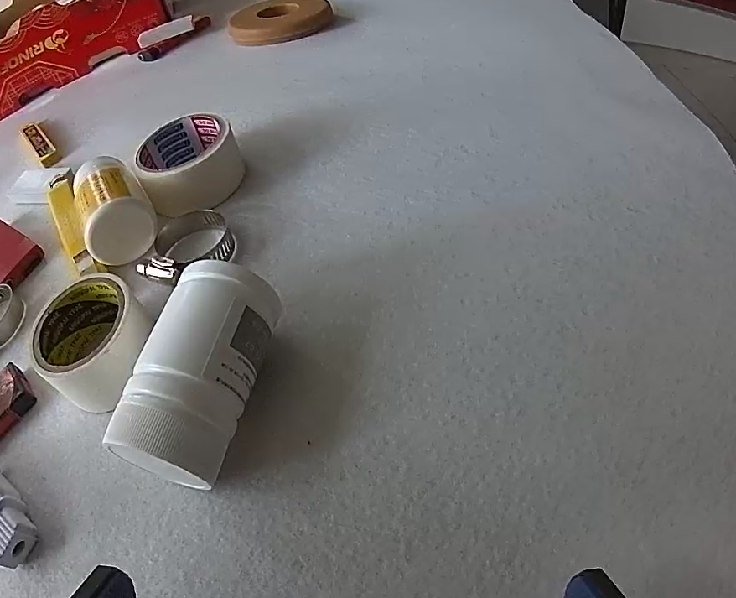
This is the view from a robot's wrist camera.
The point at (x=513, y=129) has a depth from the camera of 26.8 centimetres.
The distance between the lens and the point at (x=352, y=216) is 23.2 centimetres.
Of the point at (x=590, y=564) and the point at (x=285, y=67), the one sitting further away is the point at (x=285, y=67).
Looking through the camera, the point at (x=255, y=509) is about 15.4 centimetres away.
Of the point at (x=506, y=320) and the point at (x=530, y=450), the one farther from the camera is the point at (x=506, y=320).
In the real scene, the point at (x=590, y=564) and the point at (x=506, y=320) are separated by 9.3 centimetres, point to point.
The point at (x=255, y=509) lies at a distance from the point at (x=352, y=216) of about 13.4 centimetres.
